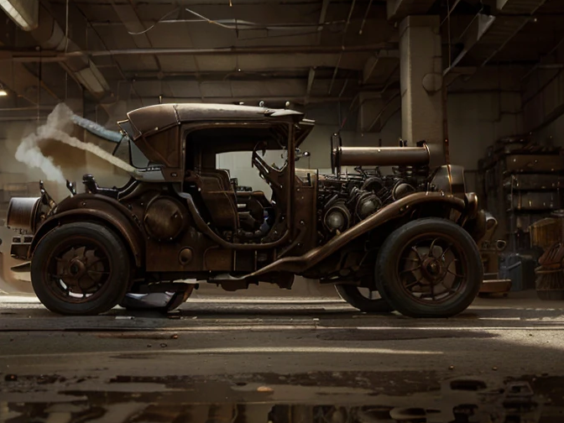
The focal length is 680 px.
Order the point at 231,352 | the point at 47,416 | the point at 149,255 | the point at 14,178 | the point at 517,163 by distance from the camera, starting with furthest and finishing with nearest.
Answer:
the point at 14,178, the point at 517,163, the point at 149,255, the point at 231,352, the point at 47,416

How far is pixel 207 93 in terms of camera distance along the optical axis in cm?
1953

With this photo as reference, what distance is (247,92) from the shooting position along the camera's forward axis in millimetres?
19419

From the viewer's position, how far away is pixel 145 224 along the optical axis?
239 inches

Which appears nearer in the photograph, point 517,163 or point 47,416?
point 47,416

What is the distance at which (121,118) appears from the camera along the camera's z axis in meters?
19.1

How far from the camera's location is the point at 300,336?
4144 mm

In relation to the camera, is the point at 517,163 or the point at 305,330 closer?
the point at 305,330

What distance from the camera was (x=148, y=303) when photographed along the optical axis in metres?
7.03

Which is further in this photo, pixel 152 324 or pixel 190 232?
pixel 190 232

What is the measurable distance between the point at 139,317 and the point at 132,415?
12.4 feet

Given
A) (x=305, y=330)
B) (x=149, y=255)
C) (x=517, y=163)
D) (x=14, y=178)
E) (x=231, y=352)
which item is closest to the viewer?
(x=231, y=352)

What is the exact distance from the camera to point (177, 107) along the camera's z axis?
6255 mm

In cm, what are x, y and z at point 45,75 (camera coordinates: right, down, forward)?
(-620, -356, 1766)

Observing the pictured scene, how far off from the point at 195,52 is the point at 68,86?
556 cm

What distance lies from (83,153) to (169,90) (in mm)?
3464

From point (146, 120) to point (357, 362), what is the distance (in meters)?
3.83

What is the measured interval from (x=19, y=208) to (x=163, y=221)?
5.27ft

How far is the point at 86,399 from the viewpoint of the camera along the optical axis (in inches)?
86.4

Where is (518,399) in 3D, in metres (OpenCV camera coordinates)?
(0.77, 0.61, 2.25)

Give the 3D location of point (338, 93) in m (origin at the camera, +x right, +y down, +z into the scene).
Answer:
(1.66, -3.47, 20.24)

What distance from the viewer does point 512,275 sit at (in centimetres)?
1472

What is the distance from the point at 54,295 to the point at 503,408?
4.71m
